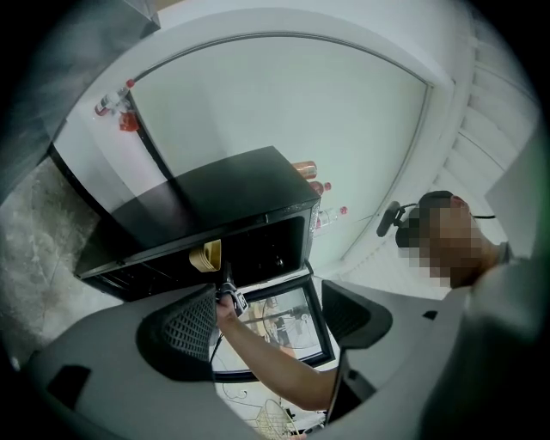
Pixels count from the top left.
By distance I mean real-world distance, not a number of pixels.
[INFO] direct distance the point at [278, 148]–the point at [277, 153]: 0.359 m
[INFO] the point at [339, 204] depth value: 1.226 m
[INFO] Euclidean distance the point at [375, 146] to the point at [339, 204]: 0.620 m
[INFO] distance from camera to the point at [298, 241]: 0.340 m
[INFO] the point at [375, 146] distance from lens: 0.798 m
